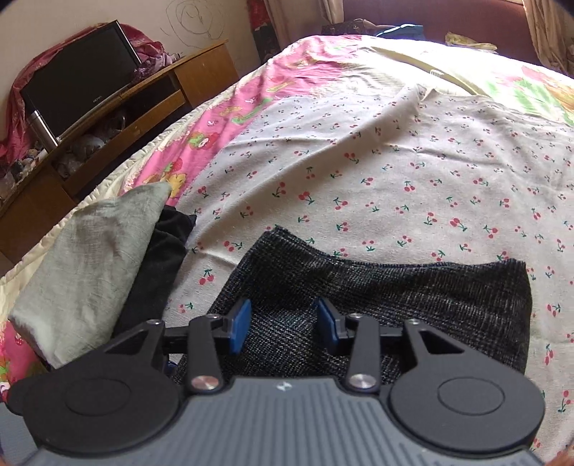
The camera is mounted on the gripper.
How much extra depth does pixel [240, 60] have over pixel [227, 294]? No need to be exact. It's 64 in farther away.
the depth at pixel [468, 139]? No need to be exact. Estimated at 11 in.
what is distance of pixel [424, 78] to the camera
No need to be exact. I'd say 16 in.
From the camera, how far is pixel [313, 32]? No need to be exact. Its depth is about 61 in.
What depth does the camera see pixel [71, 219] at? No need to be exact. 12 in, roughly.
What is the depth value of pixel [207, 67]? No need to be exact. Maybe 41 in.
